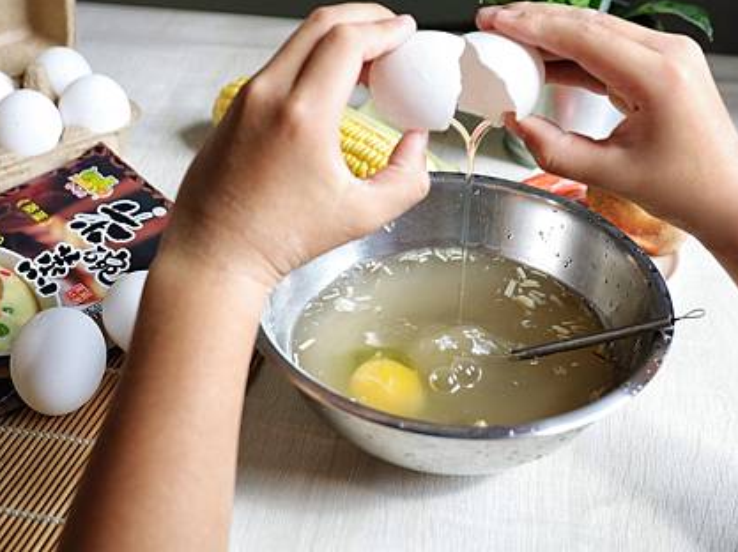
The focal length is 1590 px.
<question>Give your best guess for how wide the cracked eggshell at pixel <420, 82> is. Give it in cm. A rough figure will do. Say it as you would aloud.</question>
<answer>four centimetres</answer>
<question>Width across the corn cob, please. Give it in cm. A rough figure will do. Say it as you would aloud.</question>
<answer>four centimetres</answer>
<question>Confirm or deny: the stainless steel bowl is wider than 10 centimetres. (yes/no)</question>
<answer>yes</answer>
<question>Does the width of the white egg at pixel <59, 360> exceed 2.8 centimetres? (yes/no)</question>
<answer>yes</answer>
